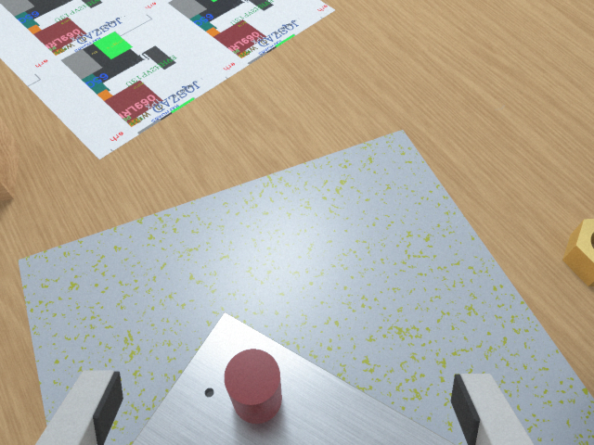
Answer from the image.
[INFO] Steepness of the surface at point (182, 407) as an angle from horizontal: 0 deg
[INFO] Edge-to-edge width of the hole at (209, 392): 4 millimetres
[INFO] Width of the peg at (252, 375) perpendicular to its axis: 21 millimetres
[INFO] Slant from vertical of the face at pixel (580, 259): 0 deg
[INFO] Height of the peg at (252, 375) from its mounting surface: 33 millimetres
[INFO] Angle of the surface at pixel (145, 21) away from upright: 90 deg
